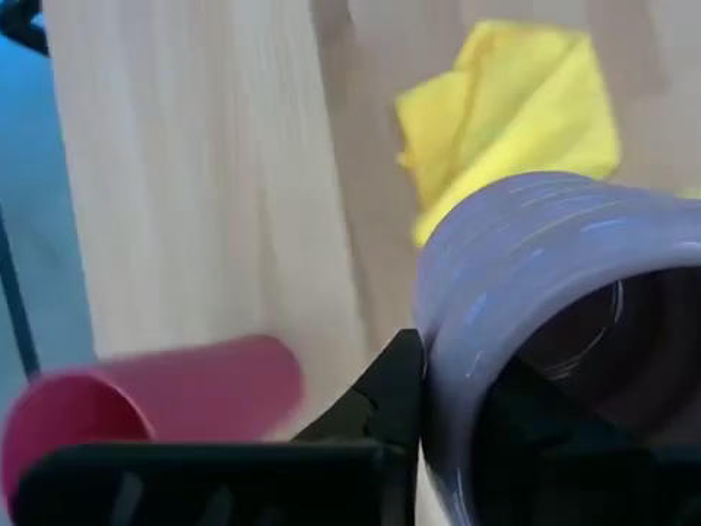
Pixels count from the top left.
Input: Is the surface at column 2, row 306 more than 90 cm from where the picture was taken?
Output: Yes.
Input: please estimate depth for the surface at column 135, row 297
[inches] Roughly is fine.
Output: Approximately 13 in.
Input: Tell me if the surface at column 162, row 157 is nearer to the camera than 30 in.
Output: Yes.
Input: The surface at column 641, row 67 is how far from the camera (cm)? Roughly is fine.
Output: Approximately 36 cm.
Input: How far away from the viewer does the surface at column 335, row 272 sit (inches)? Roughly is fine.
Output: Approximately 11 in.
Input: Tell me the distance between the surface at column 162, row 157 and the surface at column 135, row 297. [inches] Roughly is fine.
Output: Approximately 4 in.
